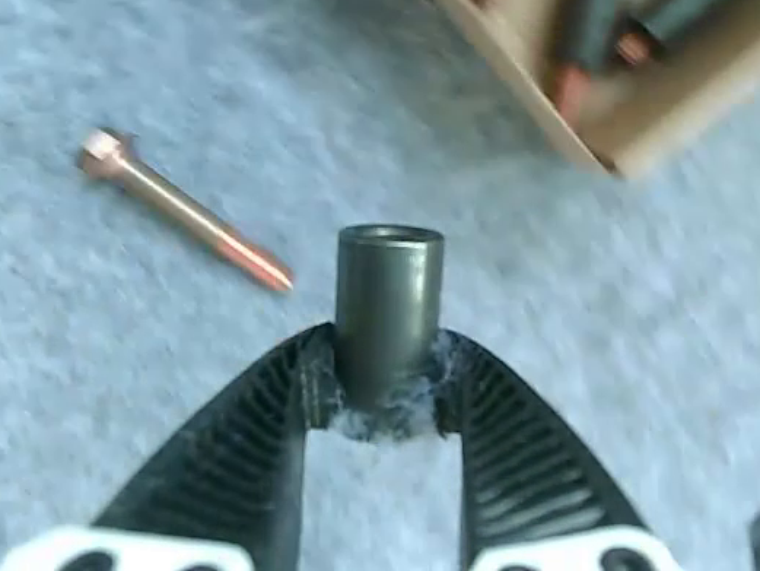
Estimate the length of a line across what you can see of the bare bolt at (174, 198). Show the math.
Physical size ~ 7.4 cm
Opposite edges: (83, 141), (291, 271)
Size in pixels = sqrt((291 - 83)**2 + (271 - 141)**2) = 245 px
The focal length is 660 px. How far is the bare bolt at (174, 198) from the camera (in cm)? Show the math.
Depth = focal length * physical size / size in pixels = 660 * 7.4 / 245 = 19.9 cm
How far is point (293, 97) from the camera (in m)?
0.202
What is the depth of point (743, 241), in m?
0.216
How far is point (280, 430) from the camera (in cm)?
9.3
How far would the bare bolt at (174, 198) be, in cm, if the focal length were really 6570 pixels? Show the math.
Depth = focal length * physical size / size in pixels = 6570 * 7.4 / 245 = 198.4 cm
